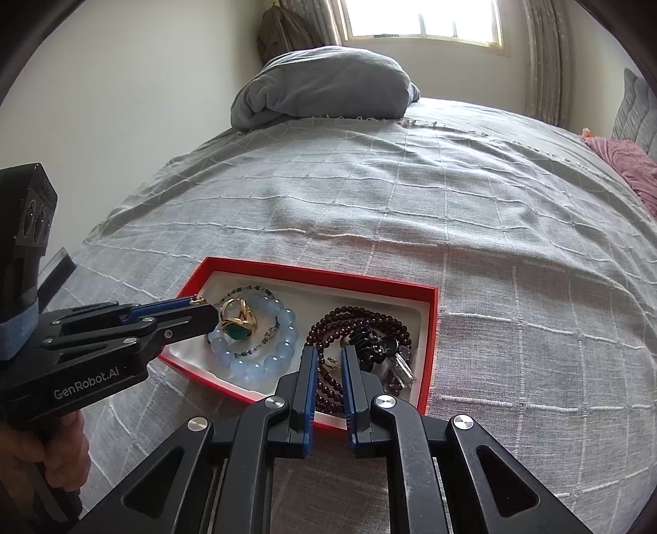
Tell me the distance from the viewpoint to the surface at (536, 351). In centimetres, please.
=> 14.8 cm.
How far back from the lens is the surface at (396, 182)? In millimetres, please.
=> 330 mm.
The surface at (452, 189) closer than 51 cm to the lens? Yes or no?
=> Yes.
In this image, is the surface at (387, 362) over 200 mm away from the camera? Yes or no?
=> No.
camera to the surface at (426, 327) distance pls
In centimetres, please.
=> 14.0 cm.
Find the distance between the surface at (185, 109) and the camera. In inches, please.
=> 43.4 in.
